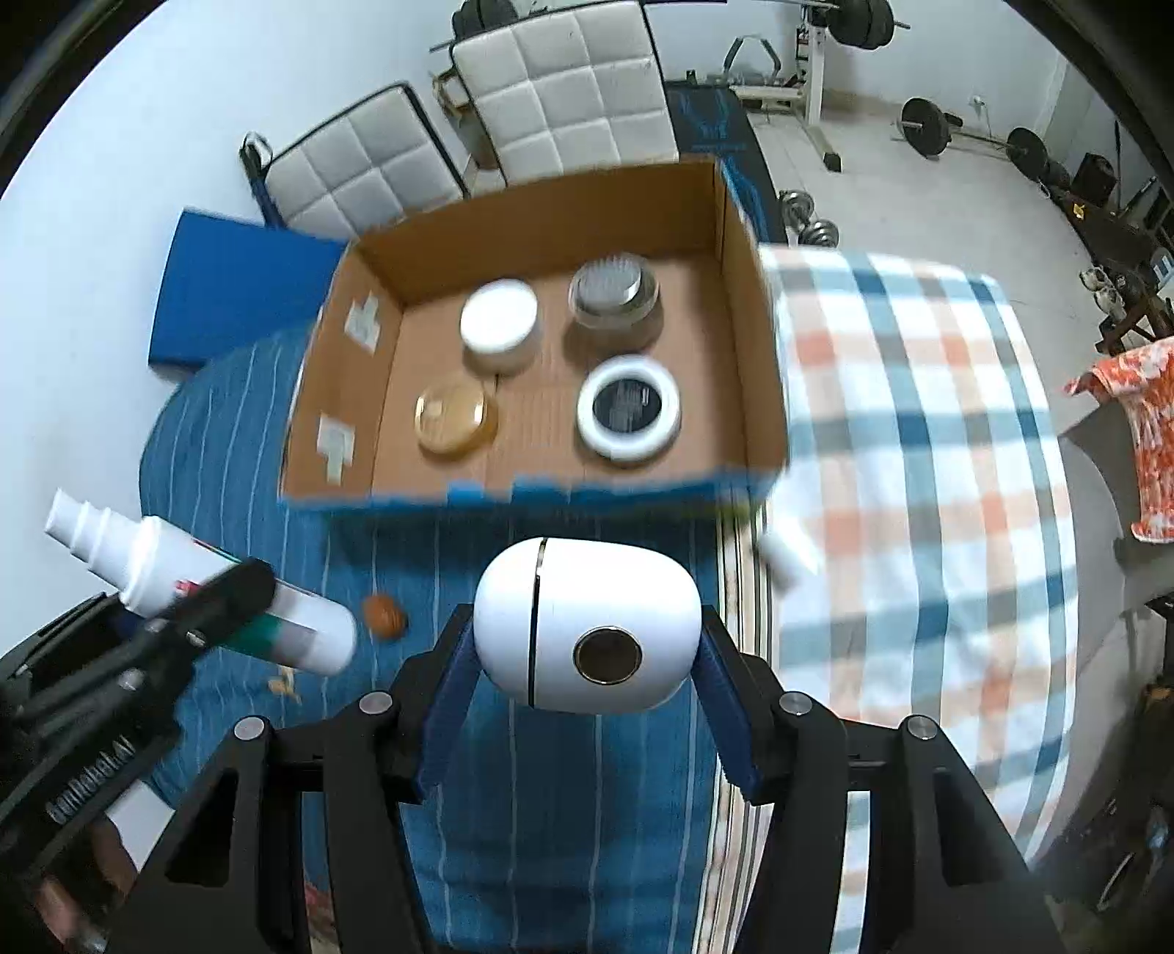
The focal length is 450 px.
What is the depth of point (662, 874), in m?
0.246
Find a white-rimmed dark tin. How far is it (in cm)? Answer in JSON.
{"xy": [628, 408], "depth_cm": 30.5}
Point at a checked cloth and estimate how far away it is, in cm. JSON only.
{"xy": [918, 441], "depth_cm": 27.3}
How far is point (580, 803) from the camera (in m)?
0.278
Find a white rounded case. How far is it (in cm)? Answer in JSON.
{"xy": [588, 624], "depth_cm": 9.8}
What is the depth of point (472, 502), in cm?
23.2
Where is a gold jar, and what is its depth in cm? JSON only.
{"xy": [452, 415], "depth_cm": 33.7}
